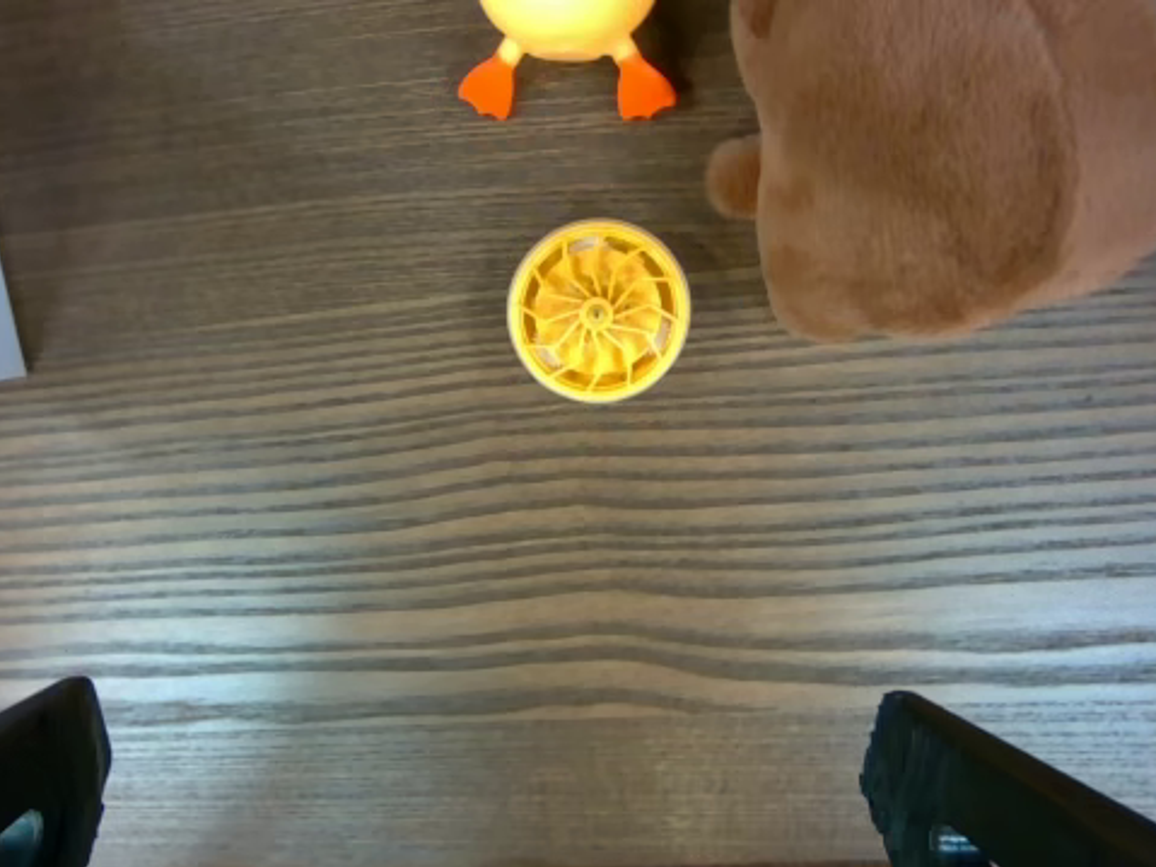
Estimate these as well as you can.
Query: Report the depth value at the small yellow disc at x=599, y=286.
[A] 47 centimetres [B] 22 centimetres
Result: [B] 22 centimetres
Query: Determine whether the small yellow disc at x=599, y=286 is narrower than 2 centimetres.
[A] No [B] Yes
Result: [A] No
Query: Can you measure the small yellow disc at x=599, y=286 to the brown plush at x=966, y=172?
[A] 13 centimetres [B] 9 centimetres
Result: [B] 9 centimetres
Query: From the camera, how far is the brown plush at x=966, y=172?
[A] 3 centimetres [B] 7 centimetres [C] 16 centimetres
Result: [C] 16 centimetres
